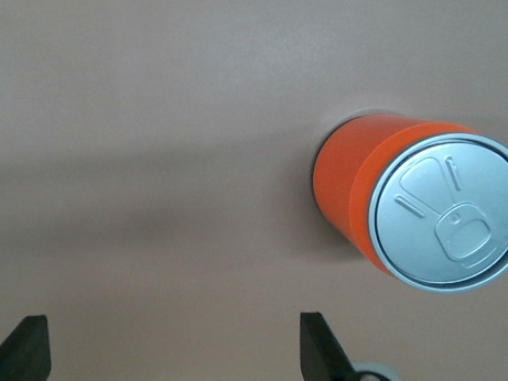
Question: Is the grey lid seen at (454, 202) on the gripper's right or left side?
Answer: Right.

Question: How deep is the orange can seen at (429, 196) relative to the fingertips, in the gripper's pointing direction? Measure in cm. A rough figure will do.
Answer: ~26 cm.

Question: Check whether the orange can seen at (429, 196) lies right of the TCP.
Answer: Yes.

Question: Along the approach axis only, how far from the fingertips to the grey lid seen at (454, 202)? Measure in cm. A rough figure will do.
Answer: ~26 cm.

